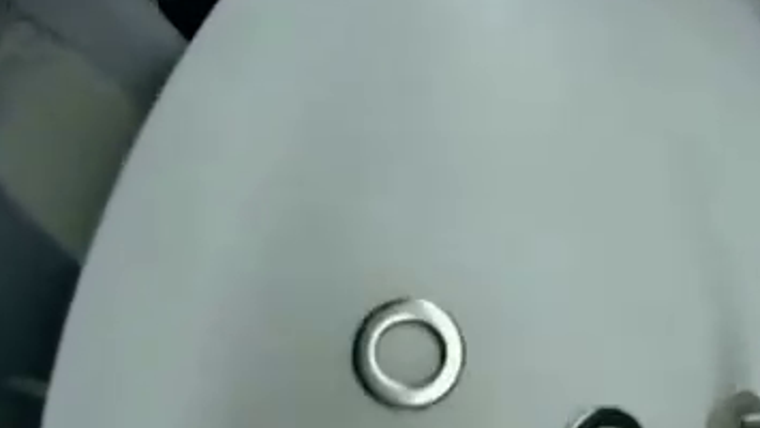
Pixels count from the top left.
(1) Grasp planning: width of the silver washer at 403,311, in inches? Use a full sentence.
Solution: Measured across, the silver washer at 403,311 comes to 1.4 inches.
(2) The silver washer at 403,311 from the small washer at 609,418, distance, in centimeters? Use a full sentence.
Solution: The actual distance between the silver washer at 403,311 and the small washer at 609,418 is close to 7.9 centimeters.
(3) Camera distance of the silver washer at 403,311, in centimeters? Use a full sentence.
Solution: The silver washer at 403,311 lies at roughly 14.8 centimeters from the camera.
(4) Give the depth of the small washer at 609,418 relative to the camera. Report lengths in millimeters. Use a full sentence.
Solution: Looking through the camera, the small washer at 609,418 is about 132 millimeters away.
